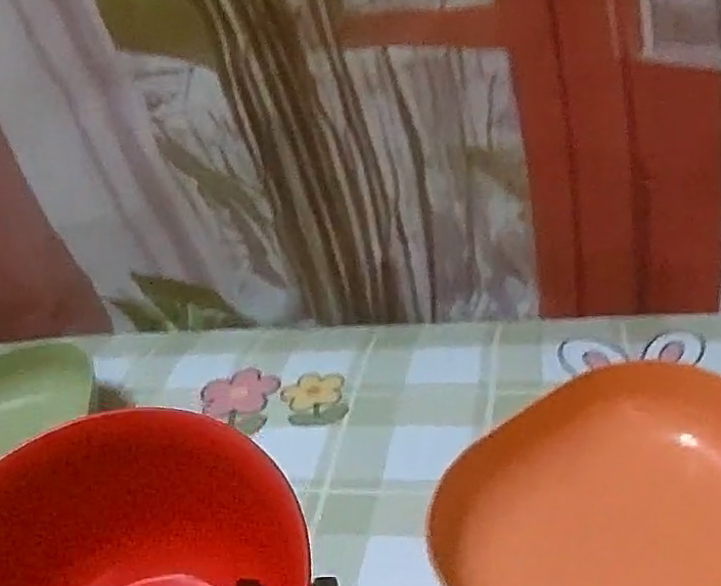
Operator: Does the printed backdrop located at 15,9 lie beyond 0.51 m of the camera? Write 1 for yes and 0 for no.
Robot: 0
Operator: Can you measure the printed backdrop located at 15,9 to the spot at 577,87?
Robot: 0.286 m
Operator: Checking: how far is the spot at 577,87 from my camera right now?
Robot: 0.352 m
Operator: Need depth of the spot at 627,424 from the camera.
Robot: 0.299 m
